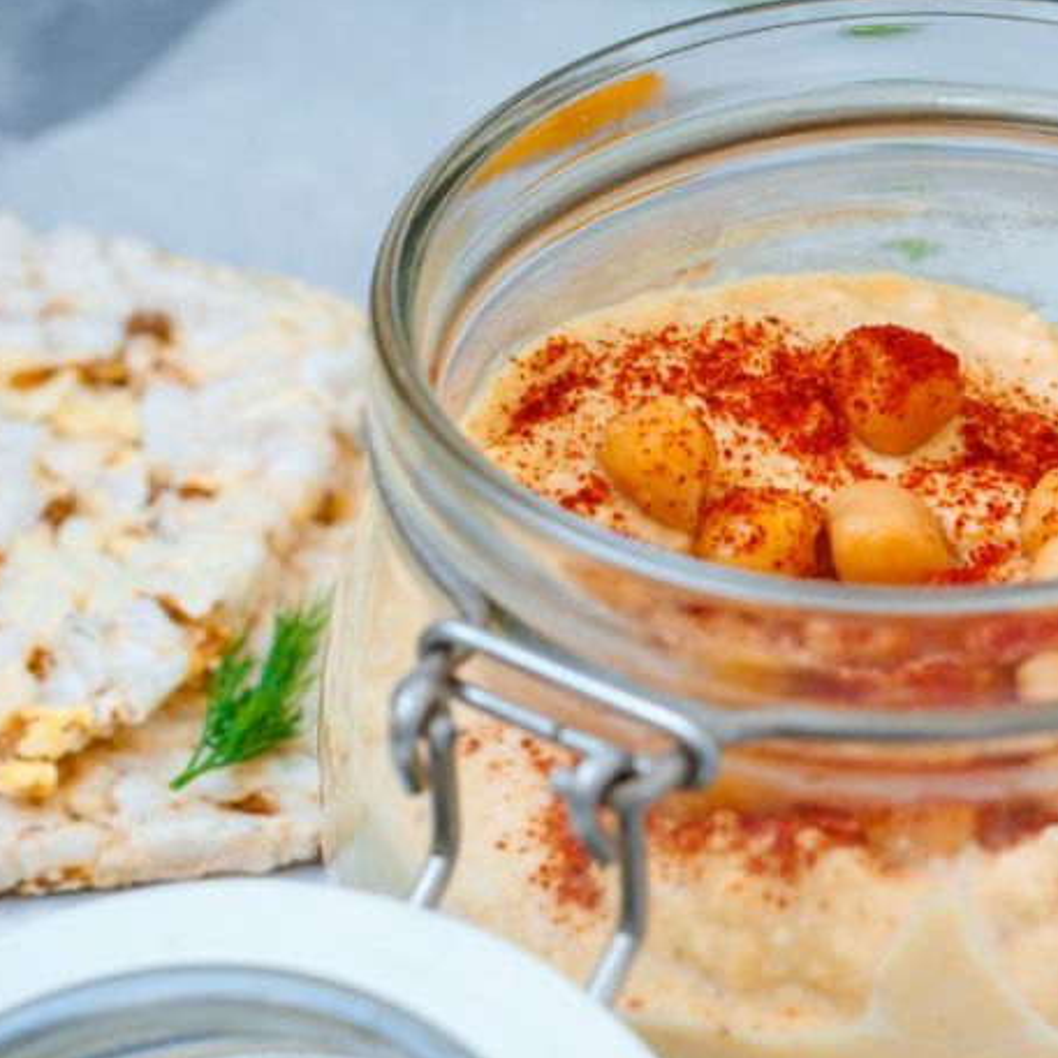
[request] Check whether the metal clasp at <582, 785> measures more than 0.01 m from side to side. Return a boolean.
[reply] True
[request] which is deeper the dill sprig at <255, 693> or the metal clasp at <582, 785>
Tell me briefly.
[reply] The dill sprig, by depth.
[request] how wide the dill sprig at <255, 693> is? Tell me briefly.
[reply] Approximately 0.011 m.
